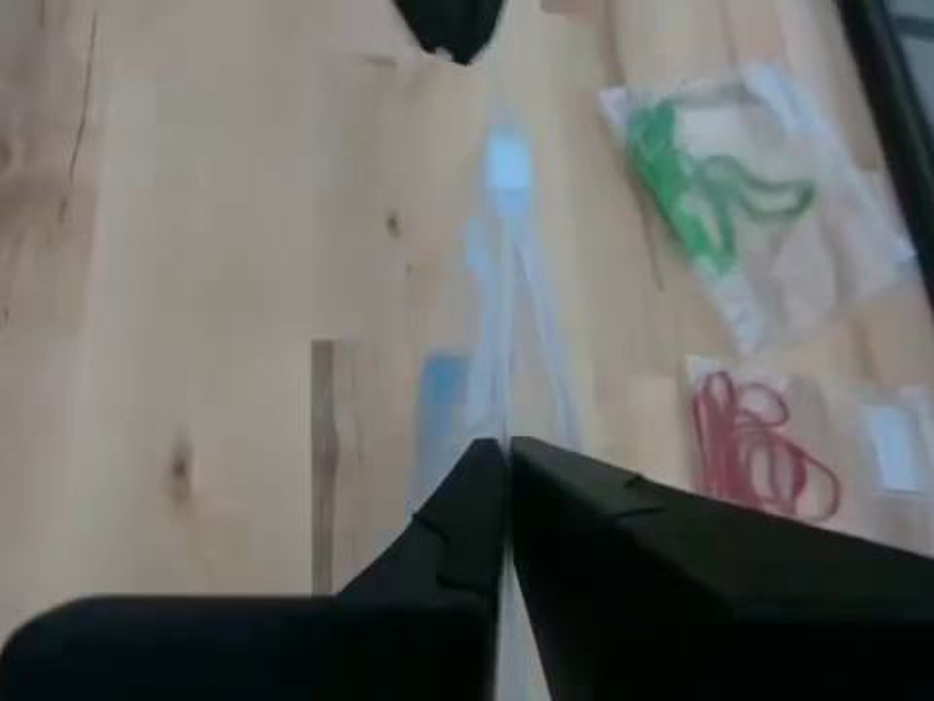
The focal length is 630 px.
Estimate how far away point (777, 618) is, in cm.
3.5
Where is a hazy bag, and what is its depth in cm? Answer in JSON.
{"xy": [789, 236], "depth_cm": 35.7}
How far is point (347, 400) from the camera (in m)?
0.268
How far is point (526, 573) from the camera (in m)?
0.088
